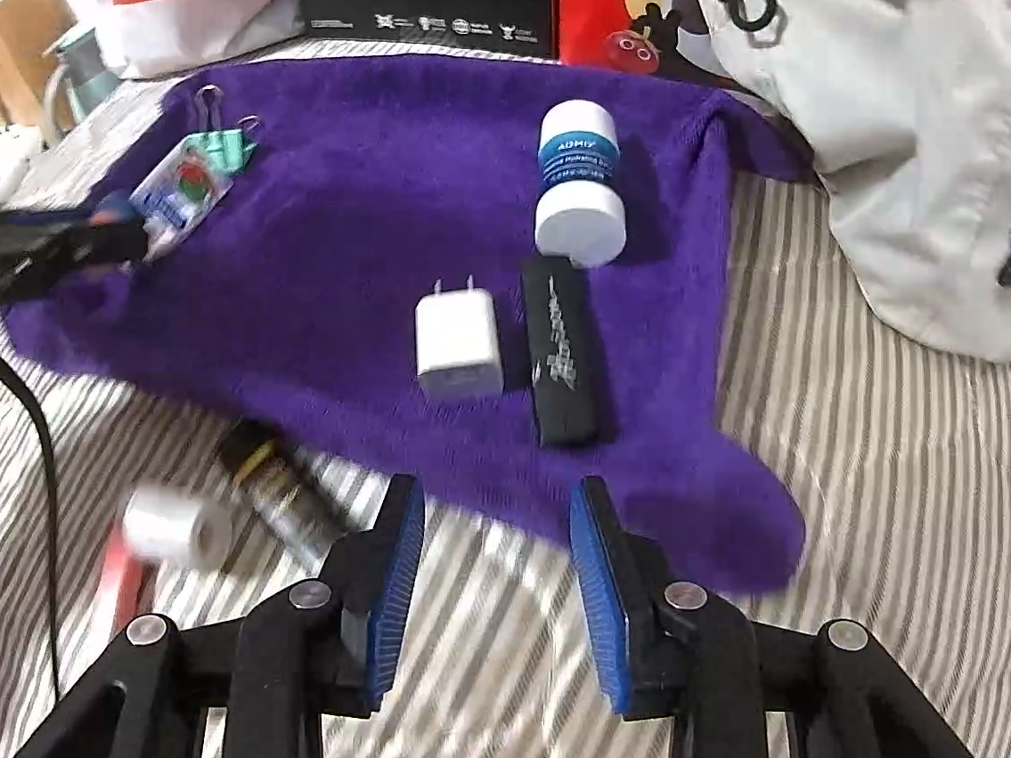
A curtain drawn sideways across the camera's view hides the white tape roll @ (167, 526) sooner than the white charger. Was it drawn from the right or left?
Left
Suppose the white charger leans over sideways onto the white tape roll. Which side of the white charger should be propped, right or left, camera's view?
Left
